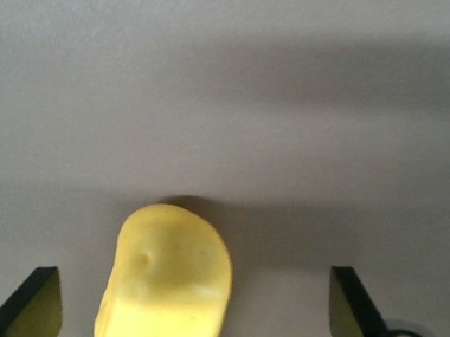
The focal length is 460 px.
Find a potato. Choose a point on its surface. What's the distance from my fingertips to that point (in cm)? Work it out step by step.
Where the fingertips would meet: at (196, 297), depth ≈ 16.4 cm
Potato: at (165, 300), depth ≈ 18.3 cm
Ahead = object depth - fingertip depth = 18.3 - 16.4 = 1.9 cm
Right of the fingertips ≈ -1.4 cm
Down from the fingertips ≈ 0.8 cm
Total distance = √(ahead² + right² + down²) = √(1.9² + (-1.4)² + 0.8²) = 2.5 cm
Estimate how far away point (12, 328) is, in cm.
11.7
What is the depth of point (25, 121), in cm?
22.1
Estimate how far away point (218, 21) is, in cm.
20.1
